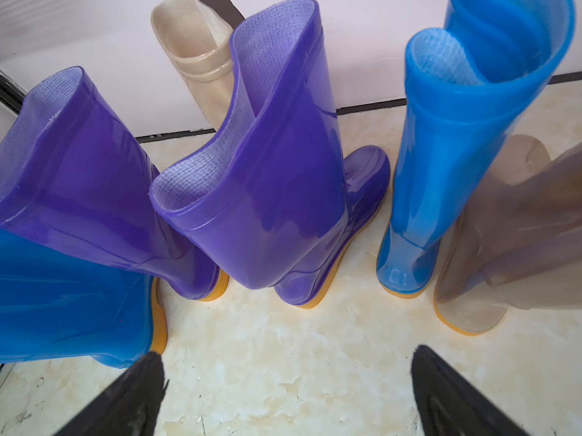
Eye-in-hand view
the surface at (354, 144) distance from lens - 46 cm
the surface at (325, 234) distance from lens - 23 cm
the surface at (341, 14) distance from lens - 43 cm
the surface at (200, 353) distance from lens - 36 cm
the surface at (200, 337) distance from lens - 37 cm
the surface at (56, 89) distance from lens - 24 cm
